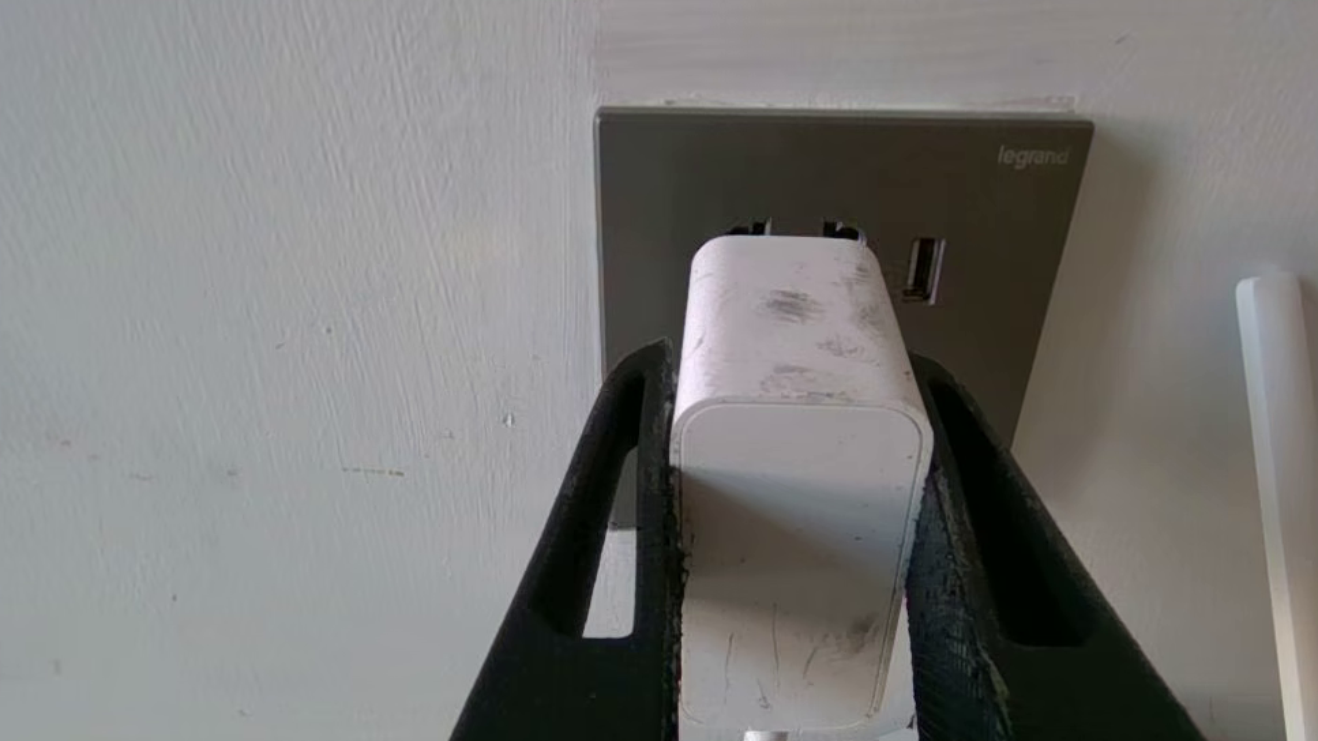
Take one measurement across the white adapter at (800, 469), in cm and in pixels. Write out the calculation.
Real size ~ 7.2 cm
Opposite edges: (788, 732), (812, 235)
Size in the image = sqrt((812 - 788)**2 + (732 - 235)**2) = 498 px
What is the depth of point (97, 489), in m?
0.192
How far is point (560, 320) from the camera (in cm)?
17.5
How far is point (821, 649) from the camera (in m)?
0.116
